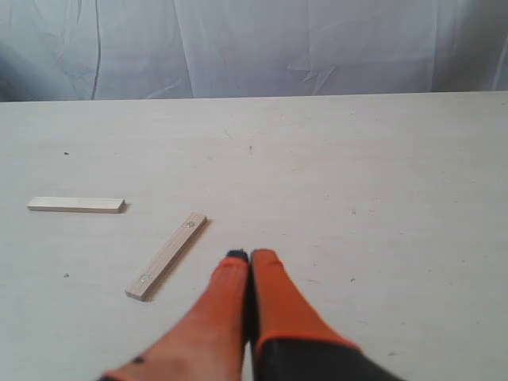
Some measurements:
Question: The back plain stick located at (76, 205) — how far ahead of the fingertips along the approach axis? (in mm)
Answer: 307 millimetres

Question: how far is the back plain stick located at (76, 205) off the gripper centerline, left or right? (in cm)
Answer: 19.6 centimetres left

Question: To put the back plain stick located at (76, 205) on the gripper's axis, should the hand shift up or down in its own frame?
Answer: down

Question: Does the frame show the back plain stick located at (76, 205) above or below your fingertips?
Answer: above

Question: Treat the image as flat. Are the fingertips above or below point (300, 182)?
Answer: below

